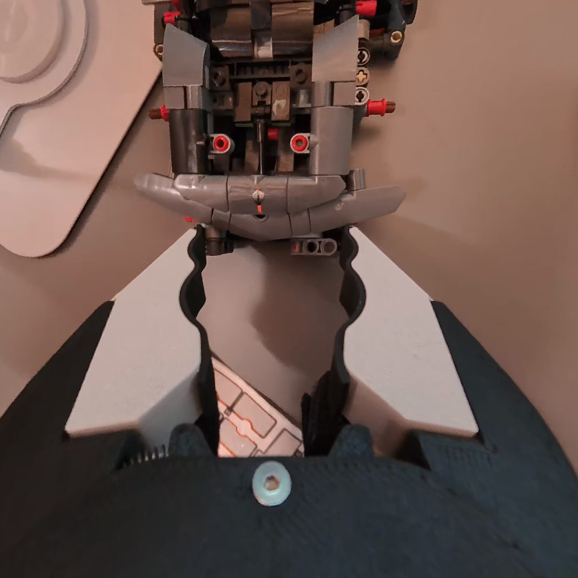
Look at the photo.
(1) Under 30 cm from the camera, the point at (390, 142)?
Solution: yes
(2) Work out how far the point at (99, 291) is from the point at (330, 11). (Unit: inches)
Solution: 7.2 in
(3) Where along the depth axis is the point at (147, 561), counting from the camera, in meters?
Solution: 0.044 m
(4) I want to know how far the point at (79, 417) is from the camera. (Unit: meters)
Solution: 0.062 m
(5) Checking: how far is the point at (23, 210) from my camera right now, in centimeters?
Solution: 17.9 cm
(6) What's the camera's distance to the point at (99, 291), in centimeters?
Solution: 18.4 cm
